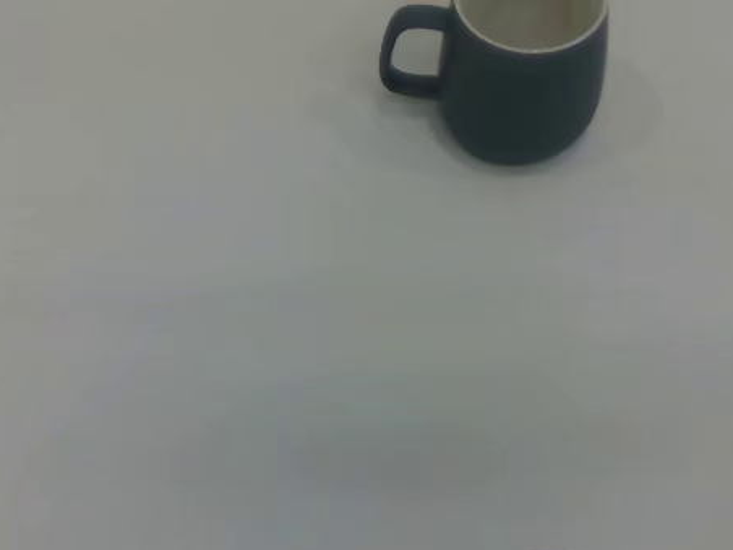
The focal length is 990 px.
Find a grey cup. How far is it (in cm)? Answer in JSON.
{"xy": [518, 81], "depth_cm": 50.8}
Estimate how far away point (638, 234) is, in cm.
55.7
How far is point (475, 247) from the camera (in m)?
0.554
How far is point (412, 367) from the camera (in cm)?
52.1
